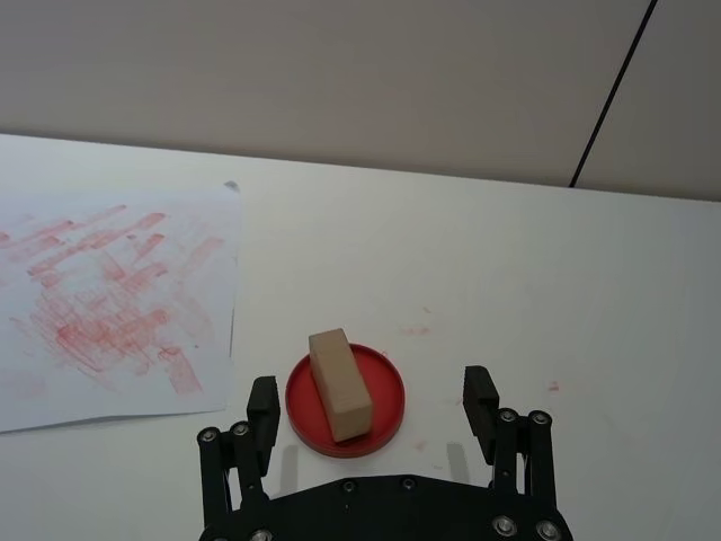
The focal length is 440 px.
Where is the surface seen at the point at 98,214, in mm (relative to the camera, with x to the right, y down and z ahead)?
(-196, -42, 326)

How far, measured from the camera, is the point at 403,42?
34.6cm

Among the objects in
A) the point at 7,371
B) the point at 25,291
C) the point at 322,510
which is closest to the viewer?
the point at 322,510

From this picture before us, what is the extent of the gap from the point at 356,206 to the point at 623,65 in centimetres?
24.3

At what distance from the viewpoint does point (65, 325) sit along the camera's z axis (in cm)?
25.7

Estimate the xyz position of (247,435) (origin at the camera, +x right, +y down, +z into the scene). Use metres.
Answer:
(-0.037, 0.053, 0.143)

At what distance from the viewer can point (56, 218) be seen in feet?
1.045

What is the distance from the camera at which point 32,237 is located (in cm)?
30.3

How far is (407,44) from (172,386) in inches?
11.72

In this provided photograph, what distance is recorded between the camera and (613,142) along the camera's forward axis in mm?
399

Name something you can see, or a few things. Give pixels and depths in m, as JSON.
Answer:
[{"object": "round red dish", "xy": [383, 397], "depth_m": 0.238}, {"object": "stamp", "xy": [339, 384], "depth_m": 0.206}]

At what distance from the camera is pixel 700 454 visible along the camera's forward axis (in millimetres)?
237

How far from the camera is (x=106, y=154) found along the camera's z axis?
1.250 ft

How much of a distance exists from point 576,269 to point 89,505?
33.1 cm

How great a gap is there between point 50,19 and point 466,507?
43.7cm

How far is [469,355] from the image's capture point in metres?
0.270

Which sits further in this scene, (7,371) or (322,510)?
(7,371)

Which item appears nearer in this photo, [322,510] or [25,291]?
[322,510]
